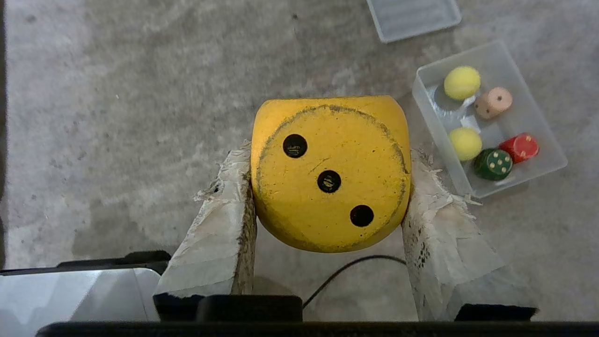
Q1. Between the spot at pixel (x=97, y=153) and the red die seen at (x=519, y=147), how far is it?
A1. 34.2 inches.

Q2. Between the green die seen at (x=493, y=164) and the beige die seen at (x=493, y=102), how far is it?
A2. 4.7 inches.

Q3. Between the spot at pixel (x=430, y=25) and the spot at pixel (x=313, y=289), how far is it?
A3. 23.9 inches.

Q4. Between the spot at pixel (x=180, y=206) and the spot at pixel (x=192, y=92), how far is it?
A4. 10.0 inches.

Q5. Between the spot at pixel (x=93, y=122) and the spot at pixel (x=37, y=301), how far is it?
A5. 17.0 inches.

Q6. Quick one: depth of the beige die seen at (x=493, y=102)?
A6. 22.2 inches.

